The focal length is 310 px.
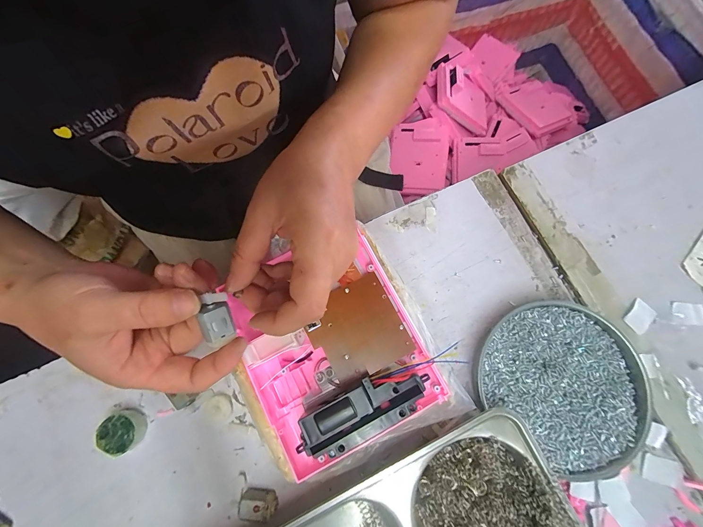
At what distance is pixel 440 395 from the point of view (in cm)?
24.0

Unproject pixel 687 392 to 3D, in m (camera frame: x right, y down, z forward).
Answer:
(0.292, 0.112, 0.268)

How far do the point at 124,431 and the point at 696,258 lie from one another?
0.543m

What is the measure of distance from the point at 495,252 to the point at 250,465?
29.9 centimetres

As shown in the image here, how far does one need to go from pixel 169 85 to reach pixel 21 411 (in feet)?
1.068

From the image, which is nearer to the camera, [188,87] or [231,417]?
[188,87]

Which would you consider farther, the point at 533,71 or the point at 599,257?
the point at 533,71

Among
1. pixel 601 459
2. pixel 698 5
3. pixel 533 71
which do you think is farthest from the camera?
pixel 533 71

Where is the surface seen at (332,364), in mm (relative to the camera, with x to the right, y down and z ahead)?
(-15, 81, 248)

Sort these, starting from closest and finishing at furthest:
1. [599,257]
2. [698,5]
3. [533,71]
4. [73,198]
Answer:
[599,257]
[73,198]
[698,5]
[533,71]

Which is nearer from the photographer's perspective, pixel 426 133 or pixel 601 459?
pixel 601 459

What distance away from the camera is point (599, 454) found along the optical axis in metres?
0.245

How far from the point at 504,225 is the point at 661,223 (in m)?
0.154

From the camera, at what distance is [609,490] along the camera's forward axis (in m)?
0.252

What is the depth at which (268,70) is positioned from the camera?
0.631 feet

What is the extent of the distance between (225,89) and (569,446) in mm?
363

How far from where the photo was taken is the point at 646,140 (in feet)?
1.094

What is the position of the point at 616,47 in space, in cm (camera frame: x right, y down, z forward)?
(73.1, -59.5, 85.2)

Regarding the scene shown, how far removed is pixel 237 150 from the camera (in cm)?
24.4

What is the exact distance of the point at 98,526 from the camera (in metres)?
0.258

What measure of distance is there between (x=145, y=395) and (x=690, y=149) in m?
0.603

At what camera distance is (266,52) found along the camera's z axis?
0.601 ft

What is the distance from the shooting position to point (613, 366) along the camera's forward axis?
26.6cm
